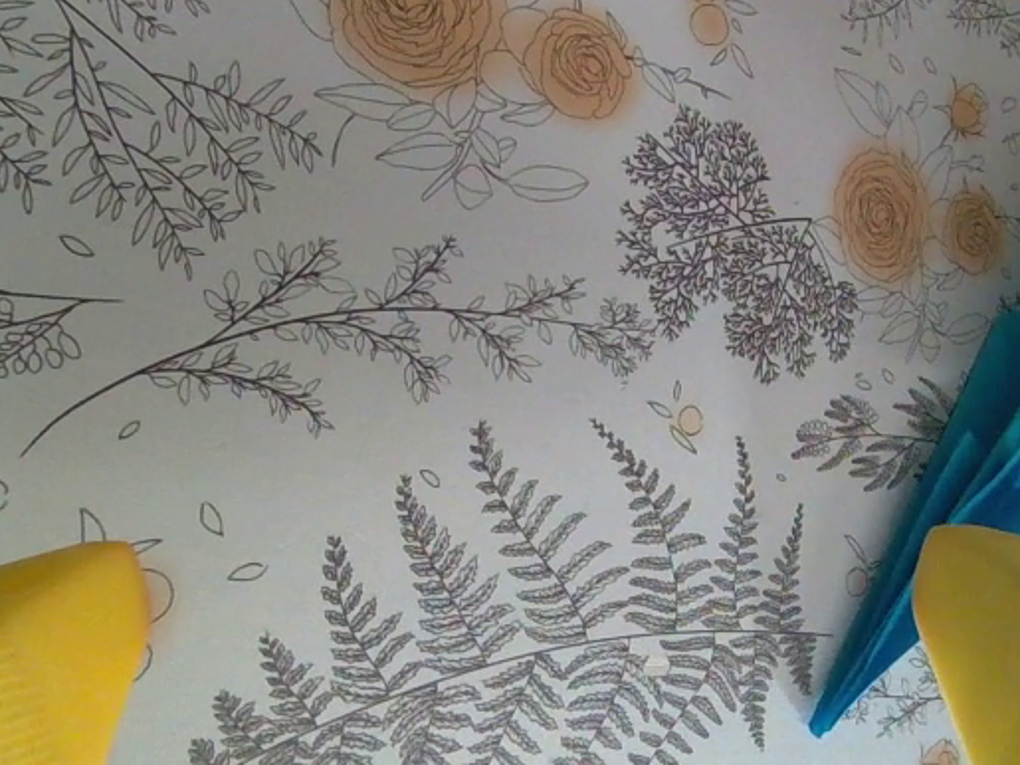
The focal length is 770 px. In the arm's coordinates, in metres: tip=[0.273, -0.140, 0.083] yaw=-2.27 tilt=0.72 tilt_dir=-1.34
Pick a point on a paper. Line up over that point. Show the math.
Paper: pixel (337, 159)
Spot straight below the gripper: (368, 495)
Gap right in the image ≈ -0.008 m
Gap up in the image ≈ 0.068 m
Image right, in the arm's axes = (cos(yaw), sin(yaw)) = (cos(-2.27), sin(-2.27)) = (-0.644, -0.765)
Image up, in the arm's axes = (-sin(yaw), cos(yaw)) = (0.765, -0.644)
Move = gap right · image right + gap up · image up = -0.008 · (-0.644, -0.765) + 0.068 · (0.765, -0.644) = (0.057, -0.038) m
Goal = tip + move = (0.273, -0.140) + (0.057, -0.038) = (0.330, -0.178) m
Length of the move = √(0.057² + (-0.038)²) = 0.069 m
Lined up before the move (within 0.02 m)? 0.069 ≥ 0.02, so no
